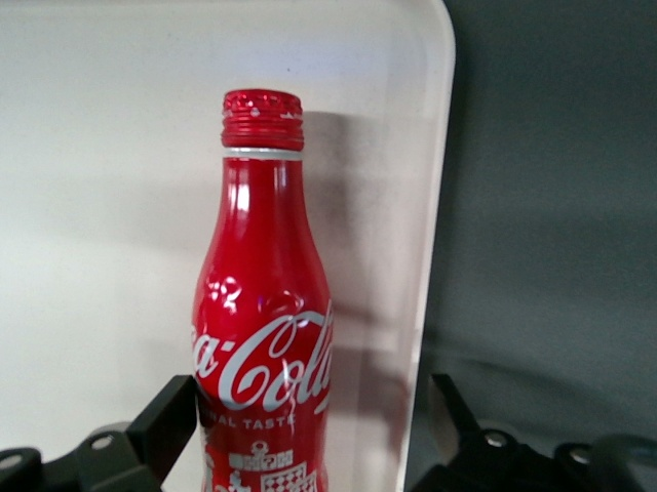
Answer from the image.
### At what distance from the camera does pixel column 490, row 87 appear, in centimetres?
15.4 cm.

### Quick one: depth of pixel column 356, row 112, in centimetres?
16.5 cm.

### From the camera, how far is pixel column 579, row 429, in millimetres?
165 mm.

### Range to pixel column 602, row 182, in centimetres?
14.9 cm.

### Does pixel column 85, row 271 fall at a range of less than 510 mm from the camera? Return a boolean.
True

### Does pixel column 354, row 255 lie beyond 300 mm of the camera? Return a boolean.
False

